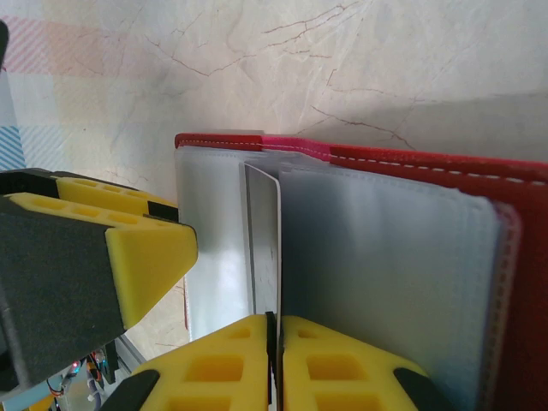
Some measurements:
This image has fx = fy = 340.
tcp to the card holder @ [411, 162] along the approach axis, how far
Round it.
It's 1 centimetre.
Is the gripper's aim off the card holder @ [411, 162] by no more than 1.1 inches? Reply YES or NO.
NO
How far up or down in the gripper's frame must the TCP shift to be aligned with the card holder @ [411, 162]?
You'd move 1.8 inches up.
